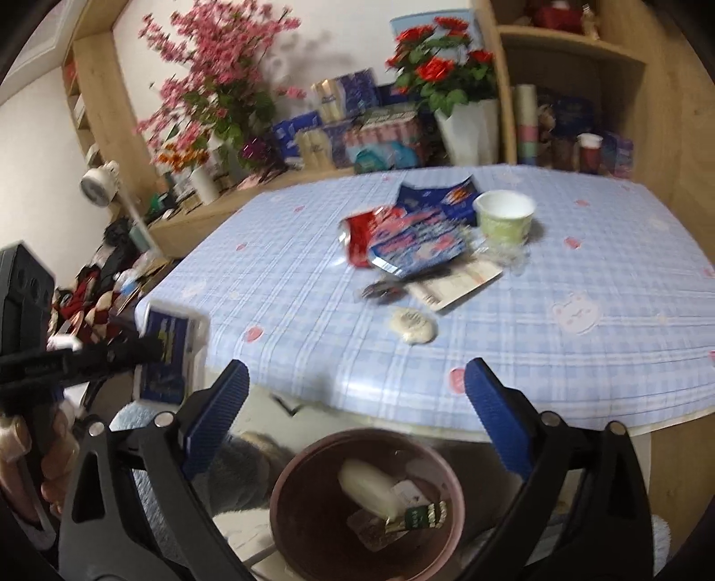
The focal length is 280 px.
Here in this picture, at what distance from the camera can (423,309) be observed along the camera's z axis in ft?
0.98

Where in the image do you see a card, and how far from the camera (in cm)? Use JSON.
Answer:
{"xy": [456, 283], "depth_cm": 29.6}

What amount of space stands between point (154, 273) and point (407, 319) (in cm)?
114.4

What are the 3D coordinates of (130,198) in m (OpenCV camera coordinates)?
(-1.469, -0.572, 1.250)

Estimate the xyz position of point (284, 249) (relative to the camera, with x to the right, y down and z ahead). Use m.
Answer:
(-0.136, -0.070, 0.494)

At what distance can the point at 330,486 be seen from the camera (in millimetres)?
396

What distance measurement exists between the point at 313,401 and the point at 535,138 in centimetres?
73.2

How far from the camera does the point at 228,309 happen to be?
1.294 ft

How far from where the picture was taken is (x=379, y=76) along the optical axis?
796 millimetres

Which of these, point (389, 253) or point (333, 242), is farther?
point (333, 242)

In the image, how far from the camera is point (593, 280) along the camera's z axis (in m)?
0.25

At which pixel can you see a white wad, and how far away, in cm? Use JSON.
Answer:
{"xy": [412, 326], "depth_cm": 26.9}

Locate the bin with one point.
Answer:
(313,528)

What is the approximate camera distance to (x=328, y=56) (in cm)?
78.9

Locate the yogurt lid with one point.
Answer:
(371, 490)

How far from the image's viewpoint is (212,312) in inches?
15.79

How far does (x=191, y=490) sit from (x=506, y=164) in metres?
0.76

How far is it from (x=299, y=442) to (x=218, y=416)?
2.429 ft

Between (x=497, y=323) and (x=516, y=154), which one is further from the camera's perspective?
(x=516, y=154)

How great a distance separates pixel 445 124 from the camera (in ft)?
1.89

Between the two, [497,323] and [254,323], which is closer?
[497,323]
